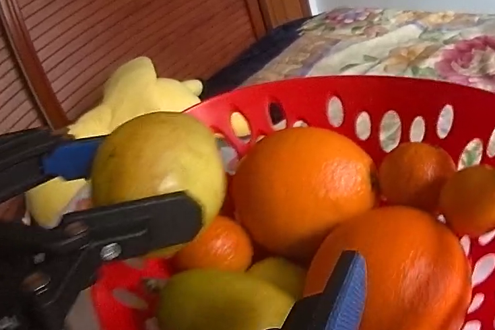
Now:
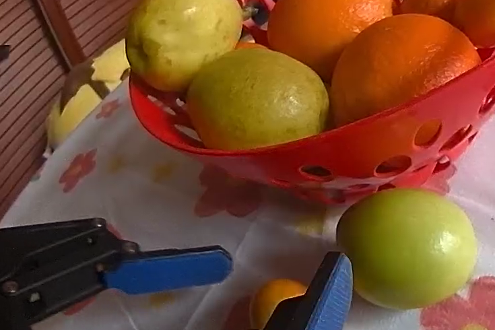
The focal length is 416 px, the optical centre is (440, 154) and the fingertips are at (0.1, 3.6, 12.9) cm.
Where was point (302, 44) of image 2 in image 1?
[275, 226]
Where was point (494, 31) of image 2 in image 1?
[484, 225]
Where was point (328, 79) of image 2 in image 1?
[303, 270]
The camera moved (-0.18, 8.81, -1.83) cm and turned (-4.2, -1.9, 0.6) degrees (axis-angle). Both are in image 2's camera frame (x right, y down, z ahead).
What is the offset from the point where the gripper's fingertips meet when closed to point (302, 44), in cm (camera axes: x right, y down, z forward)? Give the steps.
In image 1: (275, 226)
Lens distortion: too large to triangulate
Depth ~ 22.7 cm
Right of the camera ~ -8.1 cm
Down from the camera ~ -6.5 cm
Offset = (right, down, depth) - fingertips = (-8.1, -6.5, 22.7) - (0.1, 3.6, 12.9) = (-8.2, -10.1, 9.8) cm
Would closing now pinch that exact spot? no
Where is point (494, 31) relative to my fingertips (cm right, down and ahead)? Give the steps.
In image 1: (484, 225)
Lens distortion: small
With the camera's turn undone = (484, 225) rotated by (4.2, 1.9, -0.6) degrees = (498, 194)
Shift in y = 194 - 31 = 163 px
Pixels from centre = 194 - 154 = 40 px
Depth = (focal length * move down - pixels from centre * move ahead) / shift = (416 * 8.81 - 40 * (-1.83)) / 163 = (3664.96 - (-73.2)) / 163 = 3738.16 / 163 = 22.9 cm
Right of the camera ~ 3.1 cm
Down from the camera ~ -7.0 cm
Offset = (right, down, depth) - fingertips = (3.1, -7.0, 22.9) - (0.1, 3.6, 12.9) = (3.0, -10.6, 10.0) cm
Would closing now pinch that exact spot? no
